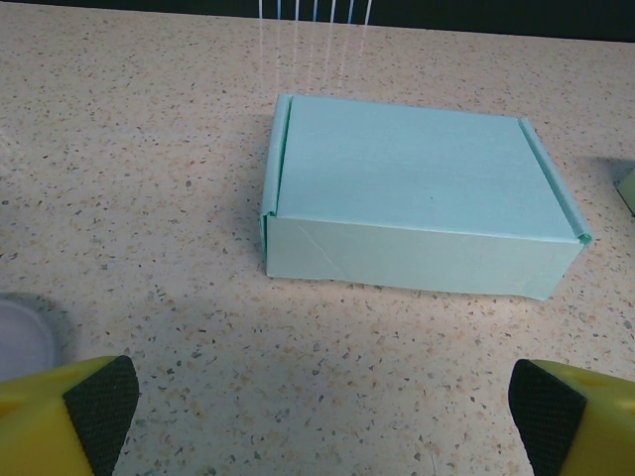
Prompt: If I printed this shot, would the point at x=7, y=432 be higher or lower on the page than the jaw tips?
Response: The point at x=7, y=432 is lower in the shot.

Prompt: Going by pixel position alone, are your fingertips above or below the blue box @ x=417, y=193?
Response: In the image, the fingertips are below the blue box @ x=417, y=193.

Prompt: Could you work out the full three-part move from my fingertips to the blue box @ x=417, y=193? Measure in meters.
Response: That's 0.045m to the right, 0.007m up and 0.108m forward.

